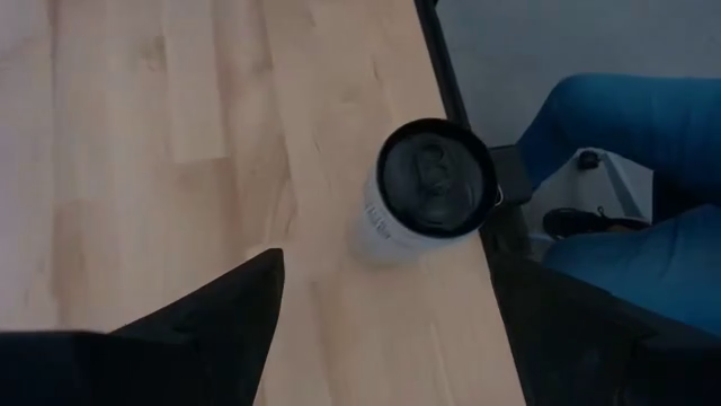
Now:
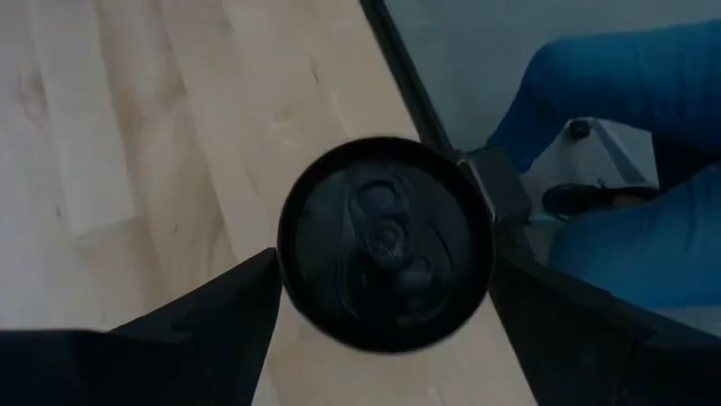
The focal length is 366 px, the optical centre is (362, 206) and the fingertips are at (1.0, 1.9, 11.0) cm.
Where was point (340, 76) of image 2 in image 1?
[395, 75]
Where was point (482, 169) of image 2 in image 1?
[500, 165]
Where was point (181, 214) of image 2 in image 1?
[259, 162]
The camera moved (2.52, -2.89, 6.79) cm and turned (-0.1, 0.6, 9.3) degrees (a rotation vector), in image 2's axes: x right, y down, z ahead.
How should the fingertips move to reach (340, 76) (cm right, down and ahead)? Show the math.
Match in image 1: (395, 75)
Lens distortion: small
Corrected for the turn = (395, 75) rotated by (0.1, -0.6, -9.3) degrees = (370, 71)
Disparity in x = 370 − 340 = 30 px
Pixels from centre = 370 − 362 = 8 px
Depth = (focal length × move right − pixels from centre × move ahead) / disparity = (366 × 2.52 − 8 × 6.79) / 30 = (922.32 − 54.32) / 30 = 868 / 30 = 28.9 cm
Right of the camera = (x − centre x) × depth / focal length = (340 − 362) × 28.9 / 366 = -1.7 cm
Down from the camera = (y − centre y) × depth / focal length = (76 − 206) × 28.9 / 366 = -10.3 cm
Offset = (right, down, depth) − fingertips = (-1.7, -10.3, 28.9) − (1.0, 1.9, 11.0) = (-2.7, -12.2, 17.9) cm
Between the fingers? no
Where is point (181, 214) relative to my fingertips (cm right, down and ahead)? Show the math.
Match in image 1: (259, 162)
Lens distortion: small
Corrected for the turn = (259, 162) rotated by (0.1, -0.6, -9.3) degrees = (249, 179)
Disparity in x = 249 − 181 = 68 px
Pixels from centre = 249 − 362 = -113 px
Depth = (focal length × move right − pixels from centre × move ahead) / disparity = (366 × 2.52 − (-113) × 6.79) / 68 = (922.32 − (-767.27)) / 68 = 1689.59 / 68 = 24.8 cm
Right of the camera = (x − centre x) × depth / focal length = (181 − 362) × 24.8 / 366 = -12.3 cm
Down from the camera = (y − centre y) × depth / focal length = (214 − 206) × 24.8 / 366 = 0.5 cm
Offset = (right, down, depth) − fingertips = (-12.3, 0.5, 24.8) − (1.0, 1.9, 11.0) = (-13.3, -1.4, 13.8) cm
Between the fingers? no
